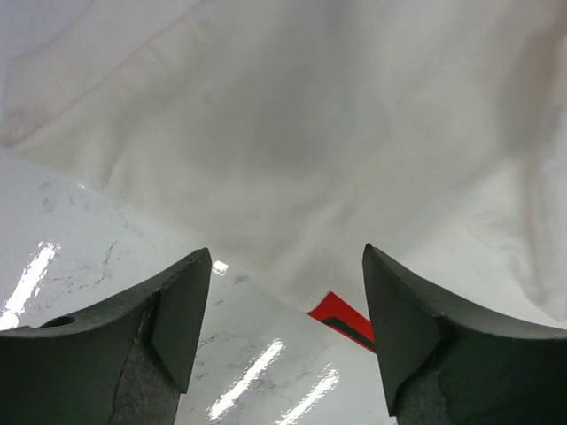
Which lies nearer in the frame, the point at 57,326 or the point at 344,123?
the point at 57,326

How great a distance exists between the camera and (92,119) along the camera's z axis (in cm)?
14.7

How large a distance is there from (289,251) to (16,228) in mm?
134

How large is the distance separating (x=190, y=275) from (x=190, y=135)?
69 mm

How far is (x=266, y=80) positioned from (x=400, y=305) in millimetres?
109

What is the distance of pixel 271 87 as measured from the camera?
154 mm

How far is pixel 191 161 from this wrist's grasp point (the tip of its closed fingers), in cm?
6.3

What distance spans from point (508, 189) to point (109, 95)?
0.214 metres

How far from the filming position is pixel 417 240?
20.6 centimetres

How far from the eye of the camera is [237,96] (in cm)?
15.3

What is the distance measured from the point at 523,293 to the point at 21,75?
313 millimetres

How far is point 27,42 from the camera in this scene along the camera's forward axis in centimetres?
13.2

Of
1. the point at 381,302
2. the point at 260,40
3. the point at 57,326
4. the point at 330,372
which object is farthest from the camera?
the point at 330,372

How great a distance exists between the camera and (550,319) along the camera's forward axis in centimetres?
26.2

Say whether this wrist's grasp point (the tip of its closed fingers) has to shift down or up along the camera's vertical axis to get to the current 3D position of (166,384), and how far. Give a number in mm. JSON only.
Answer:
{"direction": "down", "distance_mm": 29}

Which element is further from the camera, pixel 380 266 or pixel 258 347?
pixel 258 347

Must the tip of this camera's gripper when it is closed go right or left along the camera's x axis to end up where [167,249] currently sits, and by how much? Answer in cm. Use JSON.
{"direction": "left", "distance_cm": 6.2}

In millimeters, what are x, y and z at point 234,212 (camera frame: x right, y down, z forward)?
(-28, -1, 178)

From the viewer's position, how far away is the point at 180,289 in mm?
108

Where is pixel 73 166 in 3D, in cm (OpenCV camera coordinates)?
(-9.7, -2.1, 15.5)

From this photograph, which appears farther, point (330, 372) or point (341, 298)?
point (330, 372)

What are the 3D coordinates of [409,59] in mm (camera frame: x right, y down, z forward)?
(56, -71, 158)

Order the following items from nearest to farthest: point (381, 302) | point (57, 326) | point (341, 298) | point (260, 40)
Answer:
point (57, 326)
point (381, 302)
point (260, 40)
point (341, 298)

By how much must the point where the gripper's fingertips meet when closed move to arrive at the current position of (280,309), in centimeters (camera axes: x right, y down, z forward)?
(-0.3, 4.0, 6.4)

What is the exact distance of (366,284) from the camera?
14.3cm

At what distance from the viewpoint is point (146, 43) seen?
5.44 inches

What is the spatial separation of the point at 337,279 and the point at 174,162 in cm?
11.4
